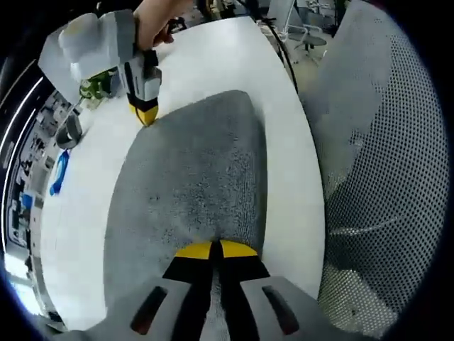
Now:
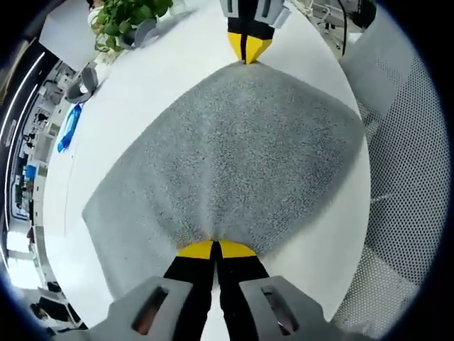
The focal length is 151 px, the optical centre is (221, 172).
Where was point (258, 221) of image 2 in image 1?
hidden
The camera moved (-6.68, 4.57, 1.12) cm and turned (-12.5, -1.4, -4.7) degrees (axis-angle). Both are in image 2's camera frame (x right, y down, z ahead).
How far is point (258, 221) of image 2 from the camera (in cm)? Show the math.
In image 1: hidden, so can't triangulate
Depth by eye ~ 10.9 cm
